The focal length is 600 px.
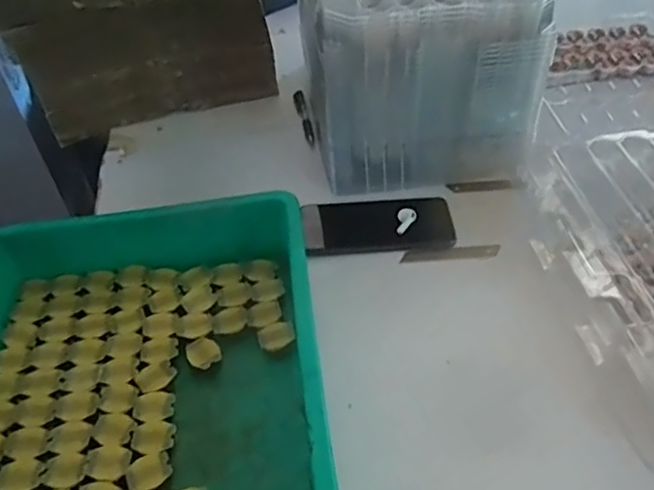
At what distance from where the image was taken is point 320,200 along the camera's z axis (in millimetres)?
684

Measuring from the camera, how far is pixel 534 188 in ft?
2.007

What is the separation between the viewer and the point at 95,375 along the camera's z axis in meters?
0.483

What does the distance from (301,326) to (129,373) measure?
155mm

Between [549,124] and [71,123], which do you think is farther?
[71,123]

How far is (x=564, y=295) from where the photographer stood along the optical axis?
1.709 ft

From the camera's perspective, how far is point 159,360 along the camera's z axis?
0.493 m

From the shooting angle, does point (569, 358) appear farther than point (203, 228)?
No

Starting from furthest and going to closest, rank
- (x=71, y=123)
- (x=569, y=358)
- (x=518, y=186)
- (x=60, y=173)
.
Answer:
(x=60, y=173)
(x=71, y=123)
(x=518, y=186)
(x=569, y=358)

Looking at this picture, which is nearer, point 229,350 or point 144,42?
point 229,350

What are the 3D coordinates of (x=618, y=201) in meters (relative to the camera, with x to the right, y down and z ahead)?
(0.284, -0.042, 0.574)

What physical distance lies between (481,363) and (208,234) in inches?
10.81

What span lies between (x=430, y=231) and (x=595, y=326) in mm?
197

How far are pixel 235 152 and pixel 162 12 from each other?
185 millimetres

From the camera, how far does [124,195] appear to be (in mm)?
711

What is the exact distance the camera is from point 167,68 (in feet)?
2.578

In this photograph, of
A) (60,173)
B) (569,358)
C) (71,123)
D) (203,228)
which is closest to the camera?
(569,358)

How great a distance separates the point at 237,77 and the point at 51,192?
1.030 metres

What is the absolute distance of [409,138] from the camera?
0.650 metres

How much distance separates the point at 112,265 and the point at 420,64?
1.167ft

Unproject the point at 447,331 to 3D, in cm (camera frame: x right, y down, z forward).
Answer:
(10.7, 7.7, 52.4)

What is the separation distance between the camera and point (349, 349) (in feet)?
1.713

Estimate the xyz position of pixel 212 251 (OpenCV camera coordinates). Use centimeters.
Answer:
(-10.8, 0.6, 56.8)
